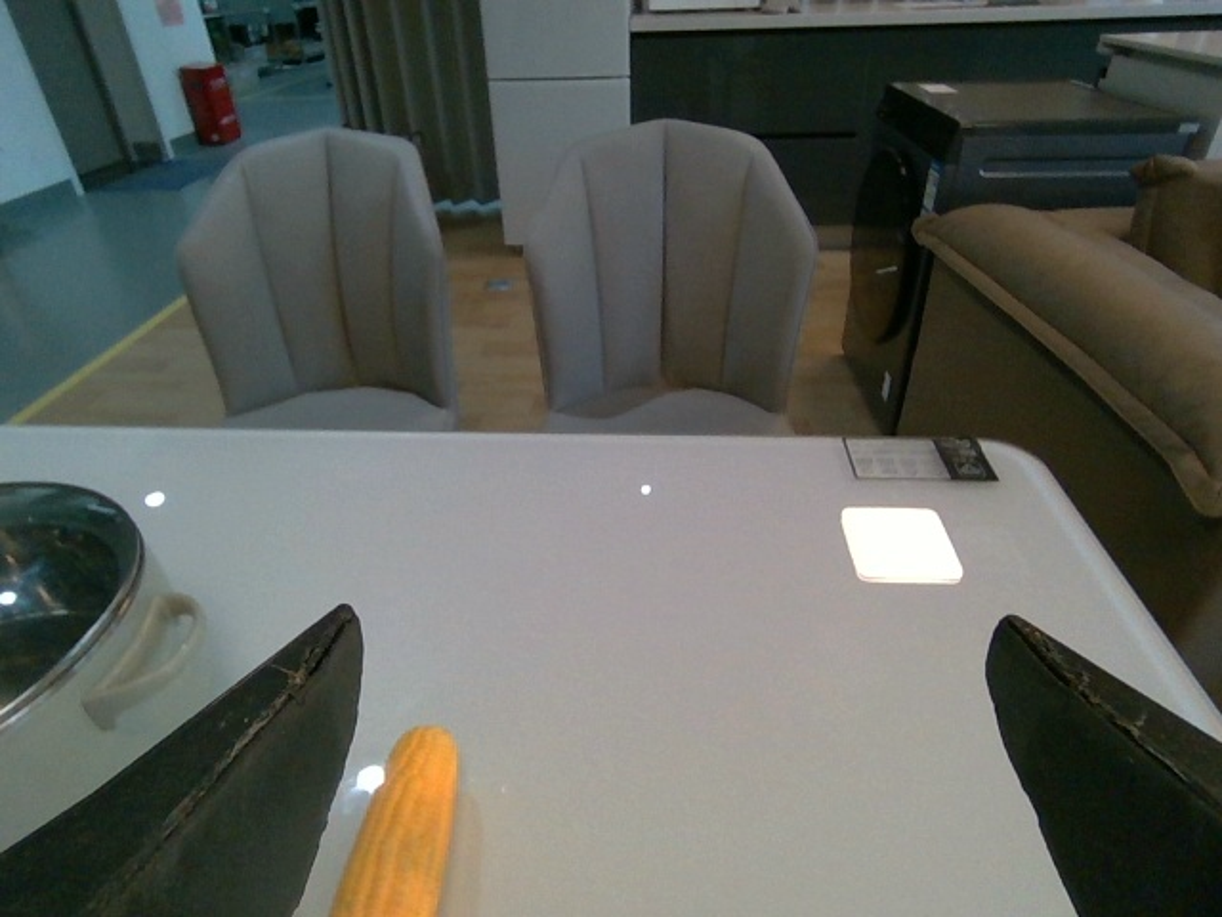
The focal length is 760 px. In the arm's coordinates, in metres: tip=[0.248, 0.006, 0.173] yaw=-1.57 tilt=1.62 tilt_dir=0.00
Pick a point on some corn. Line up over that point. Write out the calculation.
Corn: pixel (403, 828)
Where the gripper would land: below the image
Error right in the image ≈ -0.119 m
Error up in the image ≈ 0.174 m
Image right, in the arm's axes = (cos(yaw), sin(yaw)) = (cos(-1.57), sin(-1.57)) = (0.001, -1.000)
Image up, in the arm's axes = (-sin(yaw), cos(yaw)) = (1.000, 0.001)
Move = error right × image right + error up × image up = -0.119 × (0.001, -1.000) + 0.174 × (1.000, 0.001) = (0.174, 0.119) m
Target = tip + move = (0.248, 0.006) + (0.174, 0.119) = (0.422, 0.125) m
Distance to move = √(0.174² + 0.119²) = 0.211 m
Lined up before moving (within 0.02 m)? 0.211 ≥ 0.02, so no
